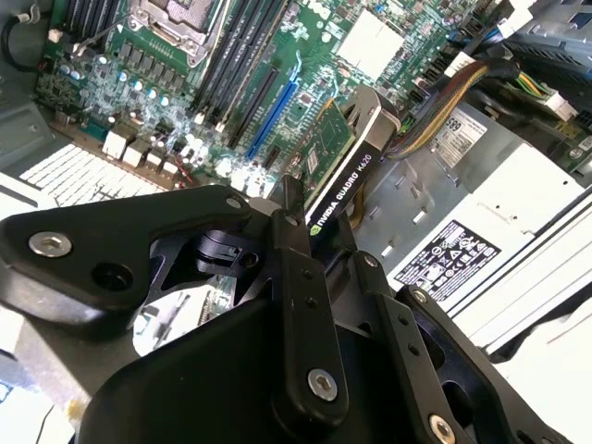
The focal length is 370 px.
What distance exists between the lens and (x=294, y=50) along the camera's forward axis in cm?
33.0

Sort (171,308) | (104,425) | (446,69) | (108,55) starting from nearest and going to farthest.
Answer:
1. (104,425)
2. (446,69)
3. (108,55)
4. (171,308)

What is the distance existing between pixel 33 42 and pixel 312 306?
37.1 cm

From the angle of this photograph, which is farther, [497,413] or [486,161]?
[486,161]

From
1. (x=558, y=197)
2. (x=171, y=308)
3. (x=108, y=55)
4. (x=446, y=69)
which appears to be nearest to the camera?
(x=558, y=197)

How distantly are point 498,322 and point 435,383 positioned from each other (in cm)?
57.3

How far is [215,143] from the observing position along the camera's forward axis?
1.234 ft

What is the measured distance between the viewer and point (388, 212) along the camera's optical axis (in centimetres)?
32.6

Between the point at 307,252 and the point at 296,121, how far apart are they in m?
0.280

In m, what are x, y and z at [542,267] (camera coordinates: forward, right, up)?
(0.499, 0.341, -0.064)

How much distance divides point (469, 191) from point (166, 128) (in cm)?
28.5

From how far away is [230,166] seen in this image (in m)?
0.389

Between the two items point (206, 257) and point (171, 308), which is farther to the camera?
point (171, 308)

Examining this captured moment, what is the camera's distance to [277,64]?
33.6 cm

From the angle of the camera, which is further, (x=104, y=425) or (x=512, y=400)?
(x=512, y=400)

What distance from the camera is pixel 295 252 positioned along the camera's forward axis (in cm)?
10.0

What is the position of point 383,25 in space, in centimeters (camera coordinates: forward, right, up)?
(31.4, 7.6, 16.9)

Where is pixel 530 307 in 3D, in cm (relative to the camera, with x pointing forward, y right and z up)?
(54.2, 35.2, -12.9)

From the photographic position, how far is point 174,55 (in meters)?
0.333

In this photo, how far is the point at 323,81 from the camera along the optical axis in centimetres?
34.4

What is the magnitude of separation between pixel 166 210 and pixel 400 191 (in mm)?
268

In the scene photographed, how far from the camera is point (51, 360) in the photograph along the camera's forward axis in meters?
0.061

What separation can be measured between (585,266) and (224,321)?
0.590 meters
